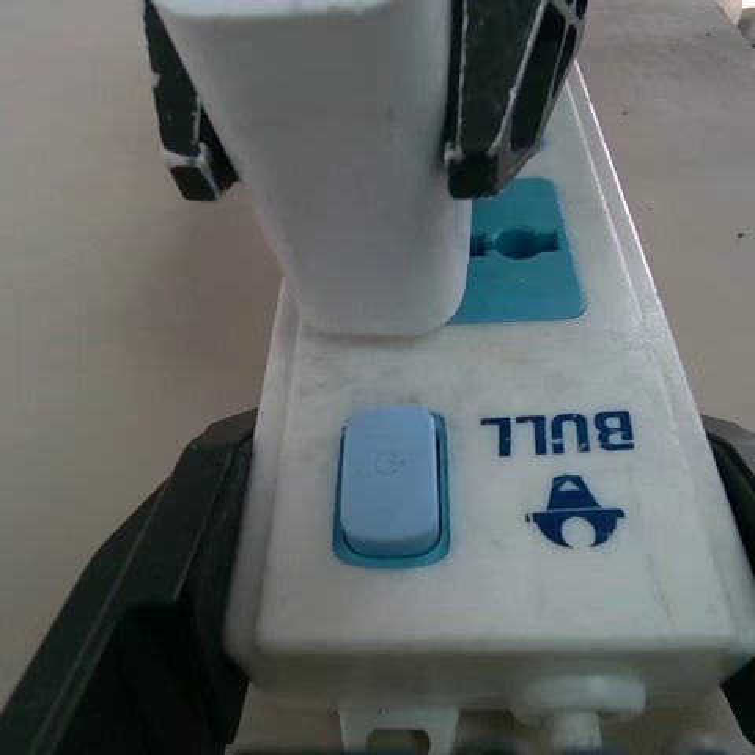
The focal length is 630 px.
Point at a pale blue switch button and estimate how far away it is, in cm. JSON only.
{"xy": [390, 502], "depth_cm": 7.2}
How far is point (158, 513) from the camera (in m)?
0.067
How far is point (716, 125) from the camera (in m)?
0.181
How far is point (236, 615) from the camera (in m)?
0.069
